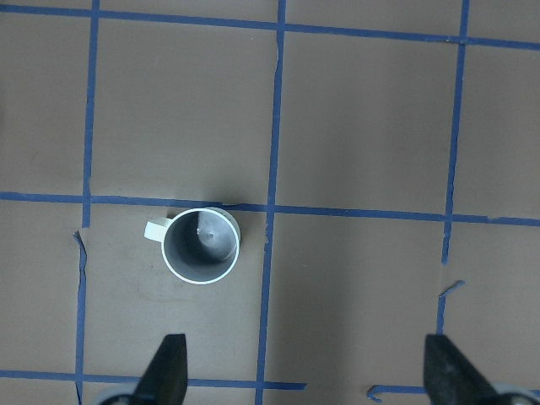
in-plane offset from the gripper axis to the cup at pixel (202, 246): left: 0.108 metres, down: 0.040 metres
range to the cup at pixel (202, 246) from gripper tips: 0.374 metres
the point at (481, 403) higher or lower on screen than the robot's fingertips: lower
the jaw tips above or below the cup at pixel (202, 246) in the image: below
